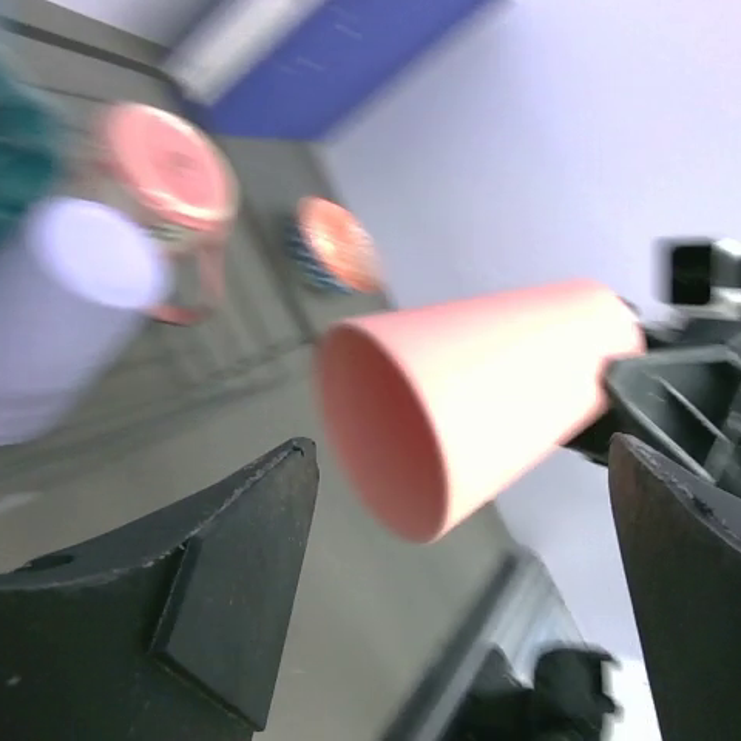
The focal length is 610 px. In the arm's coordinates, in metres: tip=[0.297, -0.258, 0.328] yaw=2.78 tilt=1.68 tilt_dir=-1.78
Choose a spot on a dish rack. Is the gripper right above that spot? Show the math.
Dish rack: pixel (178, 374)
Where the gripper would land: left of the image
Offset right in the image ≈ 0.019 m
Offset up in the image ≈ 0.265 m
Image right, in the arm's axes = (cos(yaw), sin(yaw)) = (cos(2.78), sin(2.78)) = (-0.935, 0.354)
Image up, in the arm's axes = (-sin(yaw), cos(yaw)) = (-0.354, -0.935)
Move = offset right × image right + offset up × image up = 0.019 × (-0.935, 0.354) + 0.265 × (-0.354, -0.935) = (-0.112, -0.241) m
Goal = tip + move = (0.297, -0.258) + (-0.112, -0.241) = (0.185, -0.499) m
Distance to move = √((-0.112)² + (-0.241)²) = 0.266 m
Lined up (within 0.02 m)? 0.266 ≥ 0.02, so no
